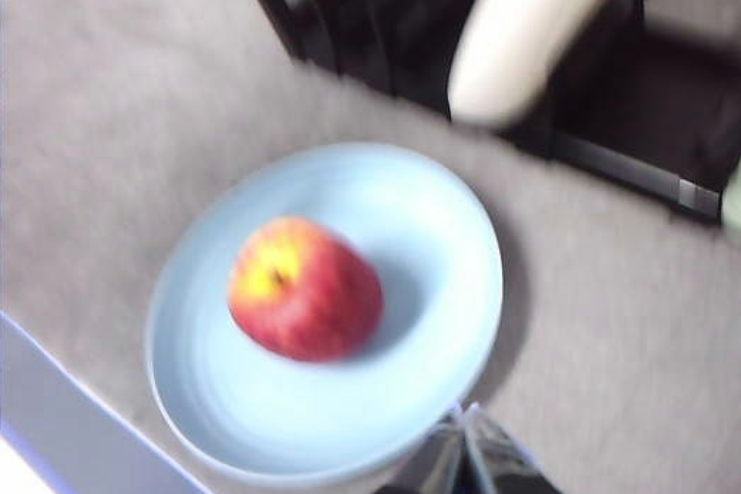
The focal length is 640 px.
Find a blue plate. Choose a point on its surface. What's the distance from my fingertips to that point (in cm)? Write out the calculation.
Where the fingertips would meet: pixel (464, 426), depth ~ 13.4 cm
Blue plate: pixel (427, 248), depth ~ 37.3 cm
Forward = object depth - fingertip depth = 37.3 - 13.4 = 23.9 cm
Right of the fingertips ~ -2.2 cm
Down from the fingertips ~ -5.8 cm
Distance = sqrt(forward**2 + right**2 + down**2) = sqrt(23.9**2 + (-2.2)**2 + (-5.8)**2) = 24.7 cm
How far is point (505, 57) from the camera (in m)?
0.278
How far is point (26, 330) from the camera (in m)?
0.411
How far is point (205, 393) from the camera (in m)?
0.352
